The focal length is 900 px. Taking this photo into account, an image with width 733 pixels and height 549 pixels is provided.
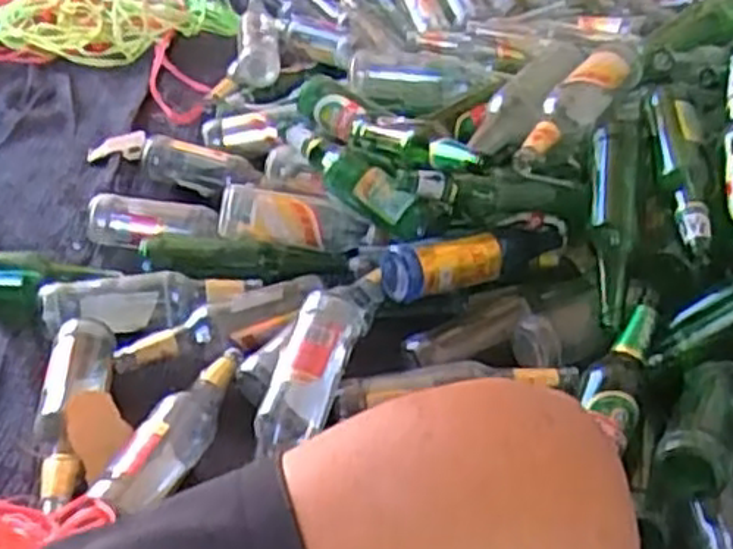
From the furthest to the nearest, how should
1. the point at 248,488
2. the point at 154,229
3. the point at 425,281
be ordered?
1. the point at 154,229
2. the point at 425,281
3. the point at 248,488

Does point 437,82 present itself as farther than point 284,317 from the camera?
Yes

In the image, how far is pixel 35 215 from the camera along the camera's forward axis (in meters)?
1.320

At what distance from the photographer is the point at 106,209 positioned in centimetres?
124.5

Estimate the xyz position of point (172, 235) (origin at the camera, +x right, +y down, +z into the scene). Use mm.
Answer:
(-258, -52, 1206)

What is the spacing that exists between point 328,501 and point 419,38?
124.6 centimetres

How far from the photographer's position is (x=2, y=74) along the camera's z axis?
1.570m

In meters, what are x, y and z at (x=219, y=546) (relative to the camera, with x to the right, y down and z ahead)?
(-0.051, 0.095, 0.316)

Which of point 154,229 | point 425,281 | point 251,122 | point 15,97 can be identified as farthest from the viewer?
point 15,97

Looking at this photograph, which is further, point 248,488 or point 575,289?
point 575,289

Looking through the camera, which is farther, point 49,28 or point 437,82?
point 49,28

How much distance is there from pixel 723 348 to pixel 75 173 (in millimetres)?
968

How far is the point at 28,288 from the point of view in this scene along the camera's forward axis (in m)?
1.161

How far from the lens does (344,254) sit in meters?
1.181

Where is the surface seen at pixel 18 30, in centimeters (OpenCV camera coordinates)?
(-63.8, -44.8, 165.8)

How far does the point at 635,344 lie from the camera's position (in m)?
0.970

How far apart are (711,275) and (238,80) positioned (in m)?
0.866

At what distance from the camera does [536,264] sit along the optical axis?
46.88 inches

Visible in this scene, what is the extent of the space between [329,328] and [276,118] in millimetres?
491

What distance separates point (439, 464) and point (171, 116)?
1.319m

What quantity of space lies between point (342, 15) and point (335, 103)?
1.360ft

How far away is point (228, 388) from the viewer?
40.16 inches

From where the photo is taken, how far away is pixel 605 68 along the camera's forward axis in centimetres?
114.2
